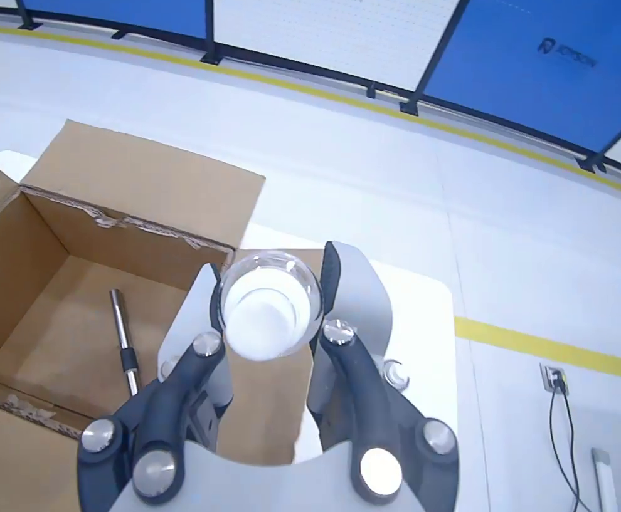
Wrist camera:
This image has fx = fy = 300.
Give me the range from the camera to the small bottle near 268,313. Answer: Depth: 3.6 inches.
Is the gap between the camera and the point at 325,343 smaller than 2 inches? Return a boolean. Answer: false
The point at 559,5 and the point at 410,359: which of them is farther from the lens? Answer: I'd go with the point at 559,5.
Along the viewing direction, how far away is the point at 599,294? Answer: About 65.2 inches from the camera.
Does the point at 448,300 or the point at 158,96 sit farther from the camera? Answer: The more distant is the point at 158,96.
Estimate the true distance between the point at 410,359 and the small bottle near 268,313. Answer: Just about 18.5 inches.
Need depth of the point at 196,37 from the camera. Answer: About 80.4 inches from the camera.
